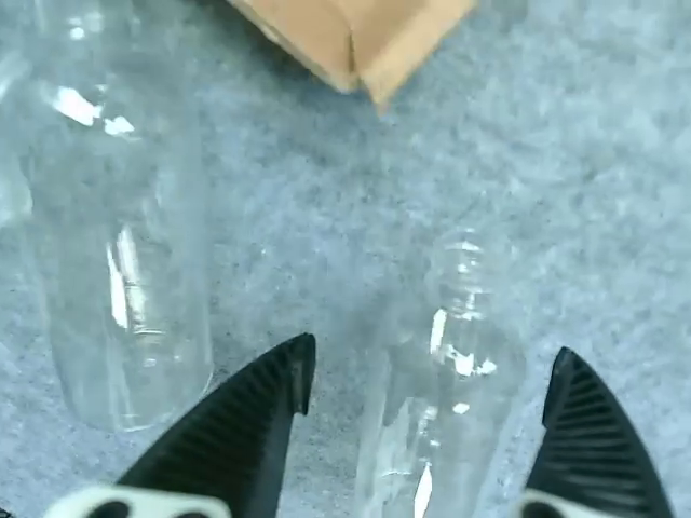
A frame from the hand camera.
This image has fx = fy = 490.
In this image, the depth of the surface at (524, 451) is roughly 17.4cm.
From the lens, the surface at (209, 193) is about 13.6cm away.
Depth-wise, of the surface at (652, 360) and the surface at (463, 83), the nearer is the surface at (463, 83).
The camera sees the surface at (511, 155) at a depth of 12.3cm.
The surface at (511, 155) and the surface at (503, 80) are 1.8cm apart.
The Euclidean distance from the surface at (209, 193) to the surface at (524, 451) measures 13.8cm.
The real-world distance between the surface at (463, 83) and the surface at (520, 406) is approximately 10.6cm.
